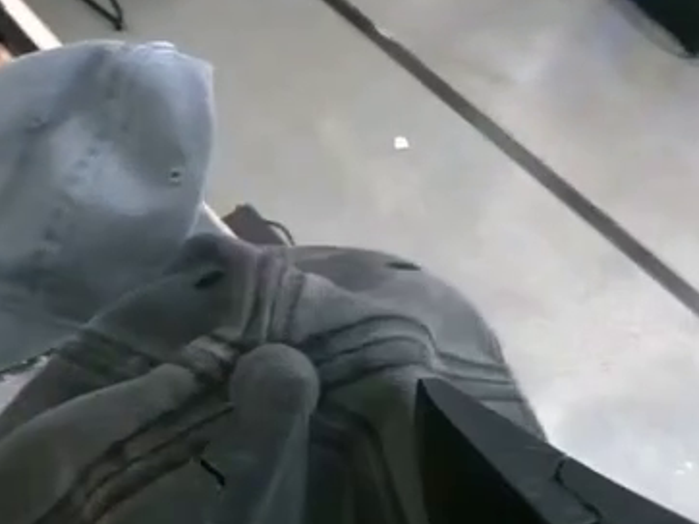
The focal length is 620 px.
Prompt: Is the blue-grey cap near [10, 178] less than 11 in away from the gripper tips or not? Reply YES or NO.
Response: YES

